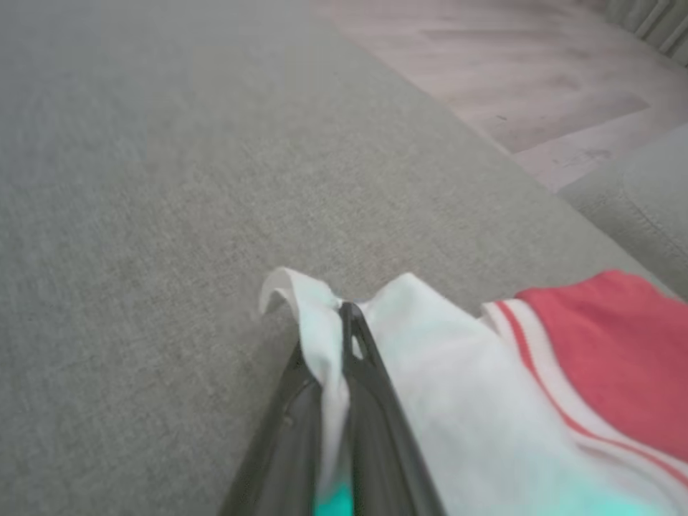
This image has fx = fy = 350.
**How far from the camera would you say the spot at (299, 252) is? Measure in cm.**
About 12.9cm.

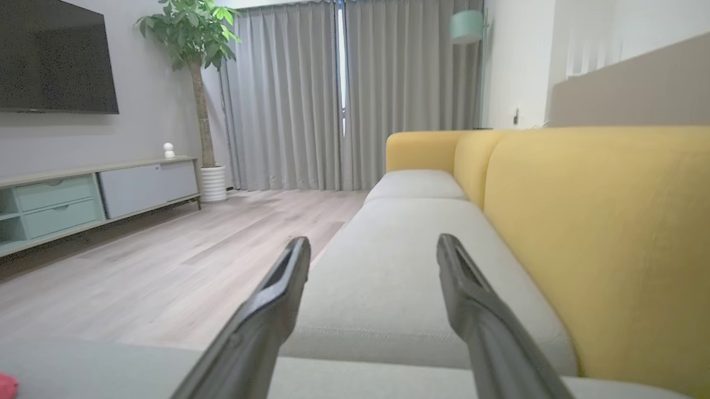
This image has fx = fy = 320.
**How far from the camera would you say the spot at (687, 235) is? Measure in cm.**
About 38.1cm.

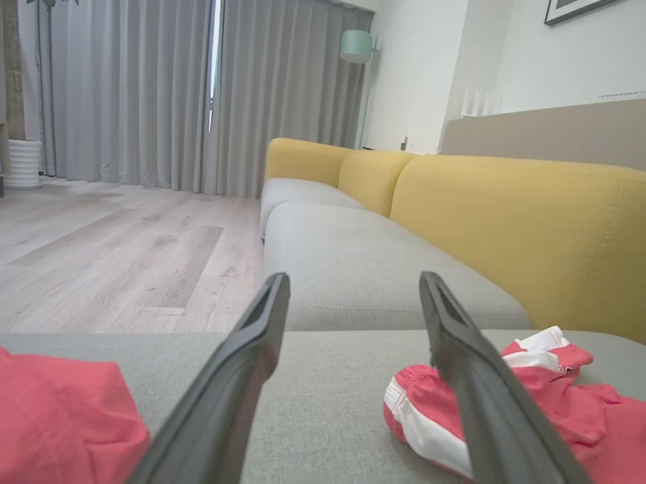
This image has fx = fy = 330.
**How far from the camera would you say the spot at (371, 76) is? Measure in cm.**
About 320.6cm.

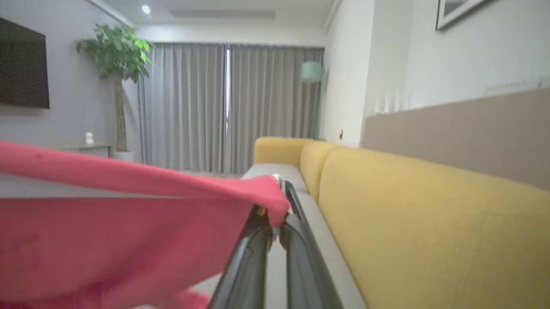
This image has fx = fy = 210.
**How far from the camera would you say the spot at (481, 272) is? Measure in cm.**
About 30.4cm.

